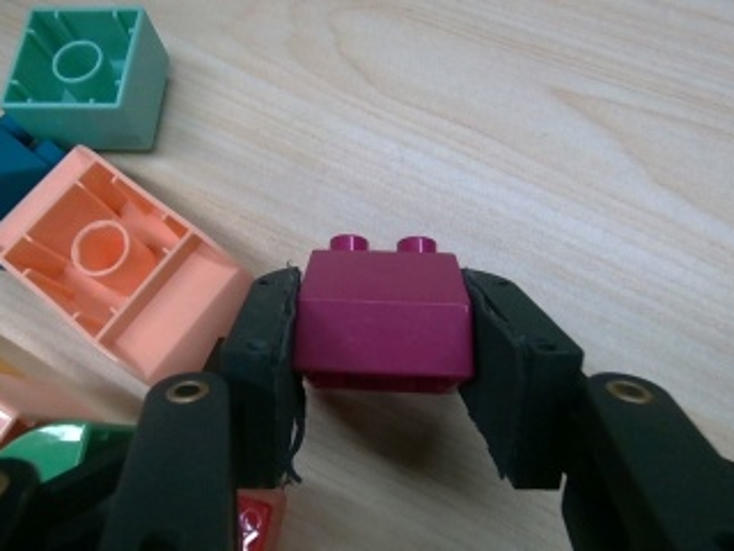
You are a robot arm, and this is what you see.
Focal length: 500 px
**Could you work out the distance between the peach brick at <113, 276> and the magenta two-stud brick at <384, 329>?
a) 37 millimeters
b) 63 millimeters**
b)

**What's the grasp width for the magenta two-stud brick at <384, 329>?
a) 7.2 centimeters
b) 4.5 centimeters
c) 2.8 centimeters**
c)

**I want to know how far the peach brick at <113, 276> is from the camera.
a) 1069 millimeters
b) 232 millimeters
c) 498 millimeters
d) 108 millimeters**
d)

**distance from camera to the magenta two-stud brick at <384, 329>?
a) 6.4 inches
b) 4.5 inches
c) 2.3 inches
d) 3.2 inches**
d)

